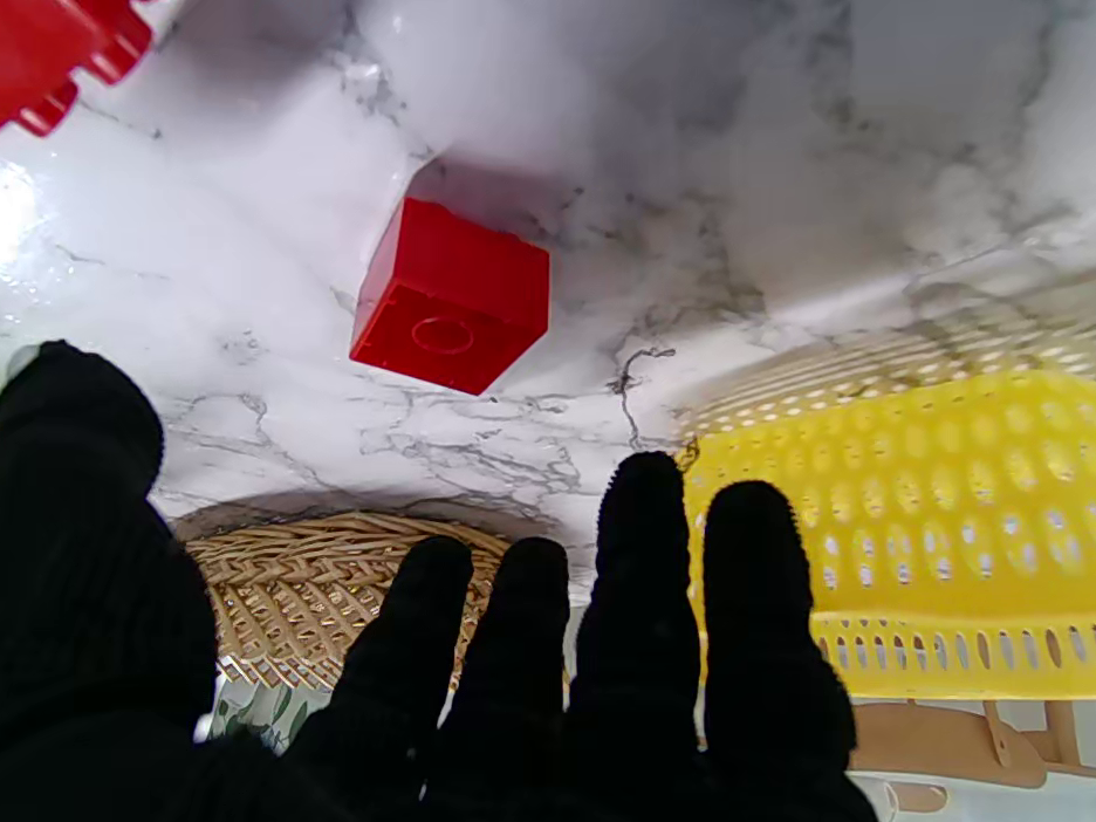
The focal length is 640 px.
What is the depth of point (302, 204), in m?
0.129
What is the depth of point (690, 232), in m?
0.128
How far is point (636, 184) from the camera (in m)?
0.119
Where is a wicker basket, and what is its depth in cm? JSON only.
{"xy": [295, 575], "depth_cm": 28.0}
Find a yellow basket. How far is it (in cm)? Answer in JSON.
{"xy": [1019, 525], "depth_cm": 12.5}
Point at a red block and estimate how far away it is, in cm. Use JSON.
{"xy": [452, 306], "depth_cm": 11.9}
